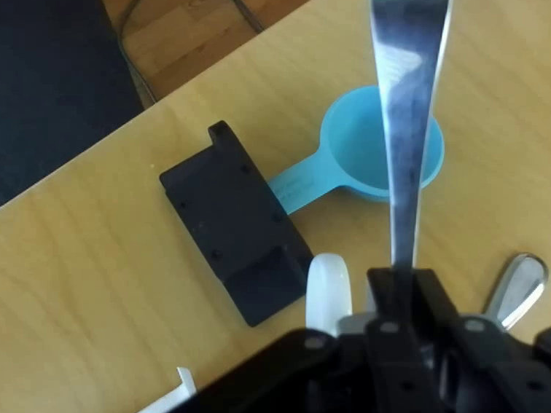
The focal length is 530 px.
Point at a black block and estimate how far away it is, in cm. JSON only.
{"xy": [232, 226], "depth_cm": 25.9}
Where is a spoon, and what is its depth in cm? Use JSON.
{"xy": [407, 116], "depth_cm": 15.9}
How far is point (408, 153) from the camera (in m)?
0.160
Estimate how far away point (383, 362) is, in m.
0.109
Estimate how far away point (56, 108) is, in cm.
113.3
